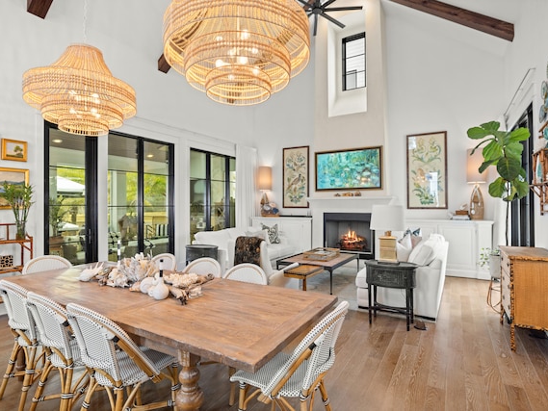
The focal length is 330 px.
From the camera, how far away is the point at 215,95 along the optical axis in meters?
2.49

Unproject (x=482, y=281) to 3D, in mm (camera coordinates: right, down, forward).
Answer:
(3617, 1323, 5729)

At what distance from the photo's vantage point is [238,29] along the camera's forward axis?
6.20 feet

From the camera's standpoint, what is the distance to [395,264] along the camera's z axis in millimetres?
3643

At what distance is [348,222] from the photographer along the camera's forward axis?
7.28 m

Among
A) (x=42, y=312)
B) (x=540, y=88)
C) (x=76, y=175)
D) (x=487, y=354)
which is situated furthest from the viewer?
(x=76, y=175)

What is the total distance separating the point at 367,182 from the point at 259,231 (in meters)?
2.55

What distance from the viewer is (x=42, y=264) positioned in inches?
126

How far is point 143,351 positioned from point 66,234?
3485 mm

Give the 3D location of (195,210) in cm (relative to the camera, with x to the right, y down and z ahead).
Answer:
(-170, 10, 695)

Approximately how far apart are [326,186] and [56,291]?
5798 mm

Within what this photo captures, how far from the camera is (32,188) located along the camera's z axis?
4216 millimetres

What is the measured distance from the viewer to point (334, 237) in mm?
7384

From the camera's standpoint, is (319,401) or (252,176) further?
(252,176)

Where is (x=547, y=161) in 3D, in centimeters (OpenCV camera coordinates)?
(265, -43, 320)

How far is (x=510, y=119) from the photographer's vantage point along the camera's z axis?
5271 mm

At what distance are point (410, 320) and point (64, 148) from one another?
517 centimetres

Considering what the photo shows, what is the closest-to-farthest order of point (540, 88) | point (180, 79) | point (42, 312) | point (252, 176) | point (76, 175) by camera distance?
point (42, 312) < point (540, 88) < point (76, 175) < point (180, 79) < point (252, 176)

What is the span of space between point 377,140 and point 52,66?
5.62 metres

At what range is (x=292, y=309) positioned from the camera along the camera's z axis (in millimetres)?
1940

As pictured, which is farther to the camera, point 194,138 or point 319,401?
point 194,138

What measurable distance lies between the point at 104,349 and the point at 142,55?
18.2 feet

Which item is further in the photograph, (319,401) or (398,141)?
(398,141)
